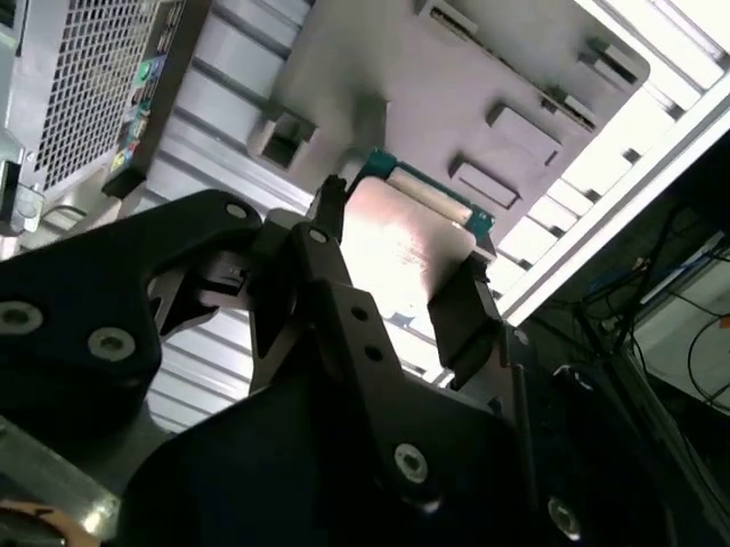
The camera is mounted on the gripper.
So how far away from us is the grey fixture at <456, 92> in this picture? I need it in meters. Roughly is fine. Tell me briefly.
Around 0.32m.

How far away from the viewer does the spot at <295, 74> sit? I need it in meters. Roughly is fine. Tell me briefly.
I'd estimate 0.32m.

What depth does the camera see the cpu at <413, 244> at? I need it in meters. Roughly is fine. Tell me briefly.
I'd say 0.14m.

